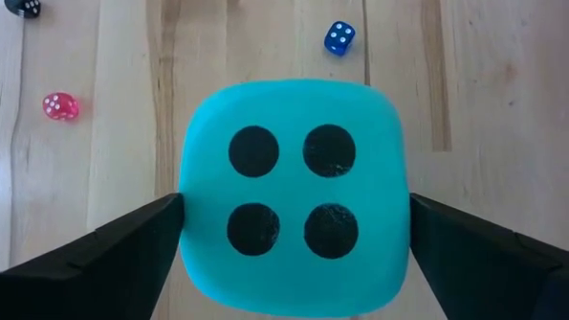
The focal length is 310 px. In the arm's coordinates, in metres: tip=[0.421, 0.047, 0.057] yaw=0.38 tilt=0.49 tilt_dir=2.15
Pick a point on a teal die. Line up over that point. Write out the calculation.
Teal die: at (291, 197)
Spot straight below the gripper: (294, 204)
Offset right in the image: about -0.001 m
Offset up in the image: about 0.003 m
Image right, in the arm's axes = (cos(yaw), sin(yaw)) = (cos(0.38), sin(0.38)) = (0.929, 0.371)
Image up, in the arm's axes = (-sin(yaw), cos(yaw)) = (-0.371, 0.929)
Move = offset right * image right + offset up * image up = -0.001 * (0.929, 0.371) + 0.003 * (-0.371, 0.929) = (-0.002, 0.002) m
Target = tip + move = (0.421, 0.047) + (-0.002, 0.002) = (0.419, 0.049) m
Length of the move = sqrt((-0.002)^2 + 0.002^2) = 0.003 m
Lined up already (within 0.02 m)? 0.003 < 0.02, so yes
